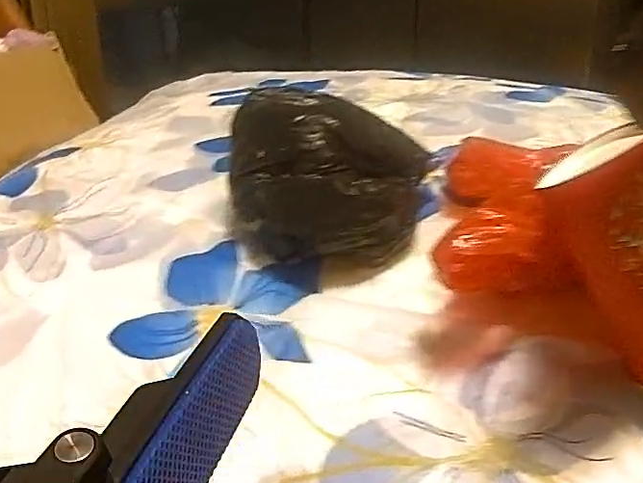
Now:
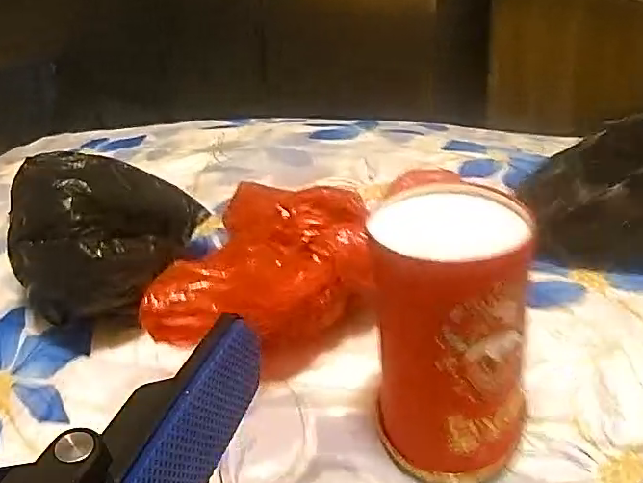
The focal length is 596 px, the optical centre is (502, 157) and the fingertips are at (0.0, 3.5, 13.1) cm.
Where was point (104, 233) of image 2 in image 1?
[353, 172]
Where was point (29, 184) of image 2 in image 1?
[261, 117]
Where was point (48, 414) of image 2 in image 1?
[284, 353]
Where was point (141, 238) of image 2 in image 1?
[387, 180]
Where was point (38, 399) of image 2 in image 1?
[273, 336]
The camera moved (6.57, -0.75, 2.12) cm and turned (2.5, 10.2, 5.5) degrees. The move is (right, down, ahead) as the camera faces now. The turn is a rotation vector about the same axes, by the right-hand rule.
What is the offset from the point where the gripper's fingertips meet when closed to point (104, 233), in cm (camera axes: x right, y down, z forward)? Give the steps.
In image 1: (353, 172)
Lens distortion: too large to triangulate
Depth by eye ≈ 21.2 cm
Right of the camera ≈ -17.0 cm
Down from the camera ≈ 3.3 cm
From the fingertips = (right, down, depth) - fingertips = (-17.0, 3.3, 21.2) - (0.0, 3.5, 13.1) = (-17.0, -0.2, 8.1) cm
Would the fingertips close on that exact spot? no
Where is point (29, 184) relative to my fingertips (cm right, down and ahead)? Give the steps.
In image 1: (261, 117)
Lens distortion: too large to triangulate
Depth by eye ≈ 21.4 cm
Right of the camera ≈ -22.2 cm
Down from the camera ≈ 1.3 cm
From the fingertips = (right, down, depth) - fingertips = (-22.2, 1.3, 21.4) - (0.0, 3.5, 13.1) = (-22.2, -2.2, 8.3) cm
Would the fingertips close on that exact spot? no
